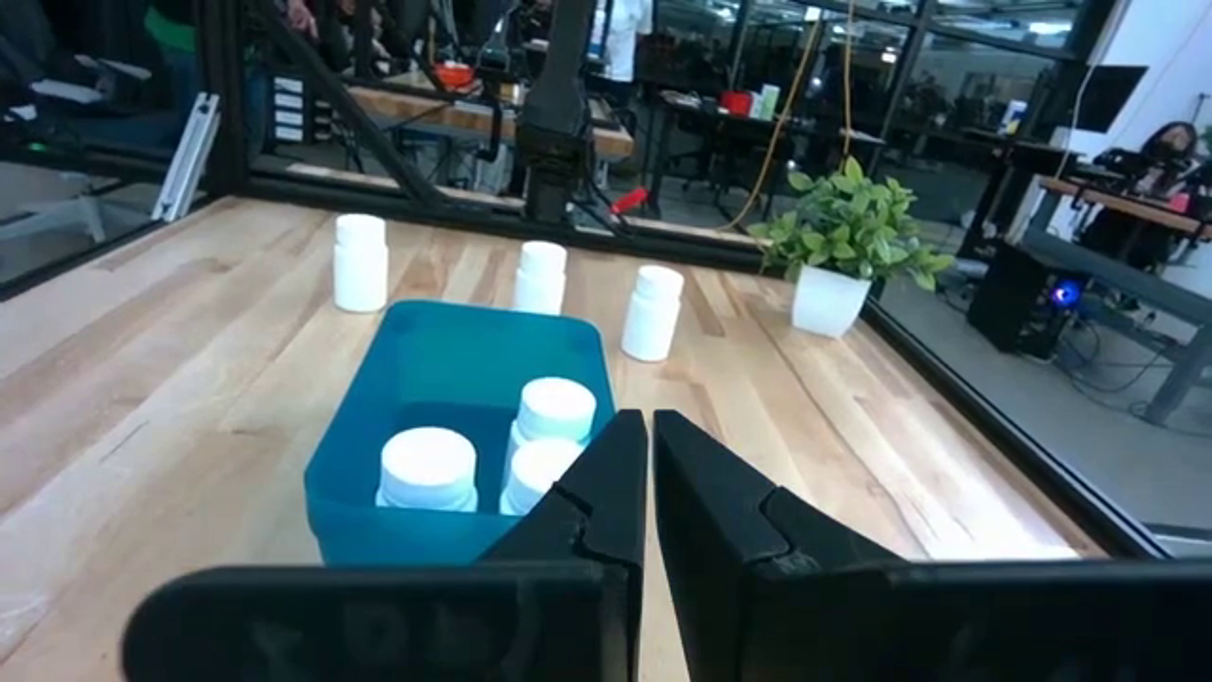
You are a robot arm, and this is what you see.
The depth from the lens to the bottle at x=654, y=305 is 0.481 metres.
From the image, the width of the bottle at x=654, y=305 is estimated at 0.037 metres.
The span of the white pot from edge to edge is 0.060 metres.
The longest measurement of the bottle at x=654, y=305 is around 0.076 metres.
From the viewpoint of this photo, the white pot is 0.585 metres away.
